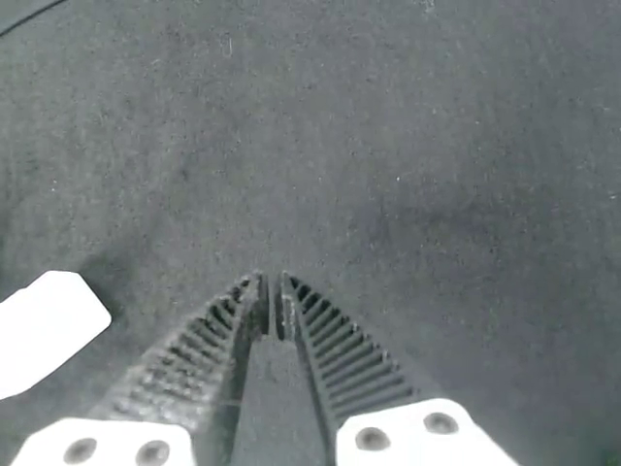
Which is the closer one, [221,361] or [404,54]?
[221,361]

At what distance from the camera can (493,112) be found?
7.97 inches

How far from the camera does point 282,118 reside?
20.3 cm

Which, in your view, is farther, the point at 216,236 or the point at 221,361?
the point at 216,236

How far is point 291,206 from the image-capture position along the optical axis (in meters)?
0.198

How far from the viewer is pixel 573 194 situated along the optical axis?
0.197 m

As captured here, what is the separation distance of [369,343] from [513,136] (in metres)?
0.146

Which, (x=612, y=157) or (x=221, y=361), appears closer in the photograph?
(x=221, y=361)

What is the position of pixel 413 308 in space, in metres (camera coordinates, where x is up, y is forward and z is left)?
(-0.035, 0.191, -0.047)

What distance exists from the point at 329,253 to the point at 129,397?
122mm

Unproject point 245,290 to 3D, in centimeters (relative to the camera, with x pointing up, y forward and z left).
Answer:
(-1.7, 11.9, 1.6)

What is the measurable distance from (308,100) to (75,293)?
133 millimetres

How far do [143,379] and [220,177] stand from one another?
124mm

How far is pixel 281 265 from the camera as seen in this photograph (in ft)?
0.638

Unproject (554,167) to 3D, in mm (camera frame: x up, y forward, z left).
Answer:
(27, 199, -112)

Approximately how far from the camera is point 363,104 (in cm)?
20.3

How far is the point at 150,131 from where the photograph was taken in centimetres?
20.3

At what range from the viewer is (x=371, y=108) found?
0.667ft

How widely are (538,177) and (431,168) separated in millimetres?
47

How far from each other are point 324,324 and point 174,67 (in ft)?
0.507

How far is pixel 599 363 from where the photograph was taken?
188mm
